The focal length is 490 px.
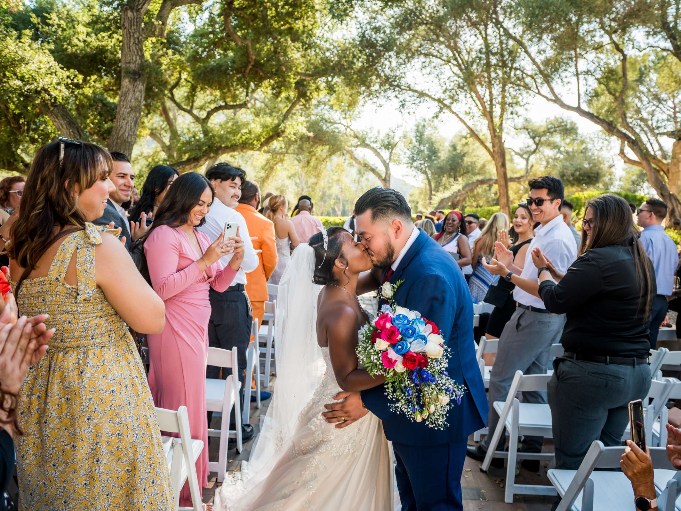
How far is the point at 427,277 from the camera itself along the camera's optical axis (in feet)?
7.68

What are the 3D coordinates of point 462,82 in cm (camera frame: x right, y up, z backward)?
(360, 511, -1438)

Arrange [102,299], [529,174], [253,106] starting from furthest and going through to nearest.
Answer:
[529,174] > [253,106] > [102,299]

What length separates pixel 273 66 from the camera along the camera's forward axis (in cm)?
1409

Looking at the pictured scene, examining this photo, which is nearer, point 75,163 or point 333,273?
point 75,163

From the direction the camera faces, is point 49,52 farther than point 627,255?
Yes

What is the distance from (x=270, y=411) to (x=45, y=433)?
1.72m

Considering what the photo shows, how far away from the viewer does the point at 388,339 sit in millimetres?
2180

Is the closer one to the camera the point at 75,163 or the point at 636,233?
the point at 75,163

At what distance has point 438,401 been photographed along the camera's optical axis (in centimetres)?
221

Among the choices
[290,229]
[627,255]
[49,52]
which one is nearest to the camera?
[627,255]

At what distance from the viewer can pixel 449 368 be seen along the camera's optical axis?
2.48 m

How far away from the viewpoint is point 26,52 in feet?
32.0

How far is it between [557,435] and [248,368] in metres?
2.67

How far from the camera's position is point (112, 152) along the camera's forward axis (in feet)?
12.4

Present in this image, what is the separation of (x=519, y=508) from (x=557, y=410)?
89 cm

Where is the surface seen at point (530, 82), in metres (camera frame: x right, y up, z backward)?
(5.34, 4.86, -13.60)

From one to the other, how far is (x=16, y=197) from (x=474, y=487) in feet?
16.8

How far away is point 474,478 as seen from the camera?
3.83 m

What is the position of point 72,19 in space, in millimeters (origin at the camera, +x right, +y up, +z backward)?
(-7290, 6417, -13559)

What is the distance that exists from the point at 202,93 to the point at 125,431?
62.5ft

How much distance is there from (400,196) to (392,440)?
50.0 inches

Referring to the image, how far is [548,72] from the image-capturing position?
41.5ft
